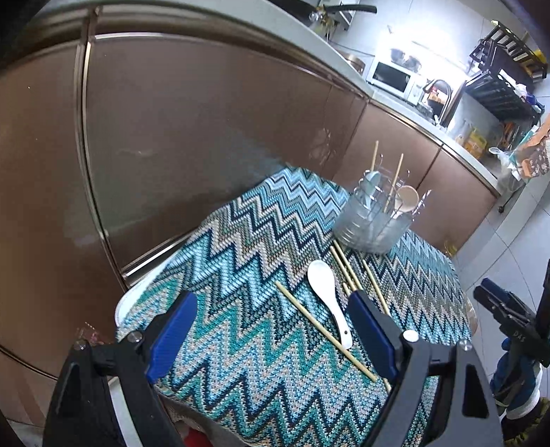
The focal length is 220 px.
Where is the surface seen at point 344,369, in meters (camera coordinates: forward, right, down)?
(0.206, 0.084, 0.174)

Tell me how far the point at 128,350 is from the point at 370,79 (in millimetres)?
1799

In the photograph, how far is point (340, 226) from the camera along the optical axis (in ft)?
1.259

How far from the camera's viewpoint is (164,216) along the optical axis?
28.5 cm

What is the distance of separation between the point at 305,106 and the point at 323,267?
1.185 feet

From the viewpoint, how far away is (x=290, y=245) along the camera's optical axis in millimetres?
345

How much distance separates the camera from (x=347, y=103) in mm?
672

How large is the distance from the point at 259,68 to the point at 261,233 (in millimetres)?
259

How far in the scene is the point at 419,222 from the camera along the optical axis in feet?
3.359

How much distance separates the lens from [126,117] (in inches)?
6.02

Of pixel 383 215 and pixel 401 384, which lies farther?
pixel 383 215

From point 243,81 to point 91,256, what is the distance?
305mm

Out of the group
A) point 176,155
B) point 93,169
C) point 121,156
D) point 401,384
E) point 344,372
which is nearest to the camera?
point 401,384

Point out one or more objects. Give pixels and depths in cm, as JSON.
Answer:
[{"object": "white ceramic spoon", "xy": [327, 298], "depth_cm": 27.7}]

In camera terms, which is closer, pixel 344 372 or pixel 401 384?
pixel 401 384

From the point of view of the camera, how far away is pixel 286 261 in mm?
317

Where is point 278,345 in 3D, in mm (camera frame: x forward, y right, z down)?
(215, 5, 136)

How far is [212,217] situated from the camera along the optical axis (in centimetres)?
32.8
